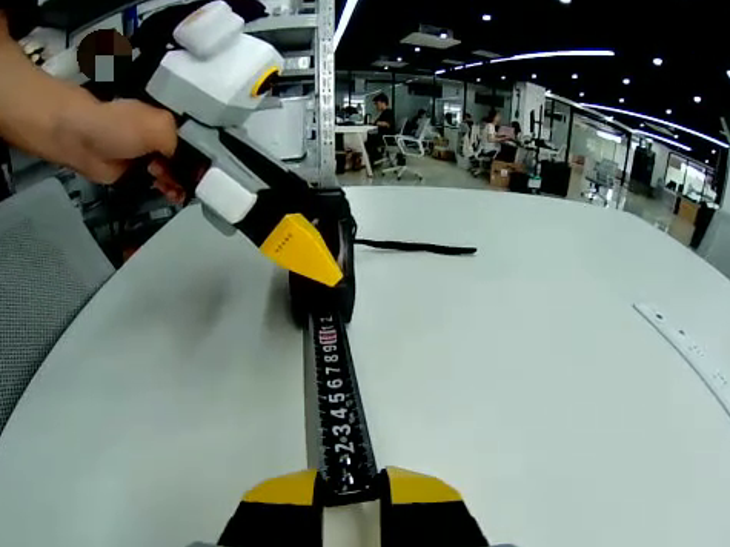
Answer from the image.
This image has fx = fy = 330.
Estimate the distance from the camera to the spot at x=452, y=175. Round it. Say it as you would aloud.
four hundred seventy-six centimetres

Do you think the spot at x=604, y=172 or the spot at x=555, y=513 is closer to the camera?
the spot at x=555, y=513

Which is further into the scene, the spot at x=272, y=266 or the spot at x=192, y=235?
the spot at x=192, y=235

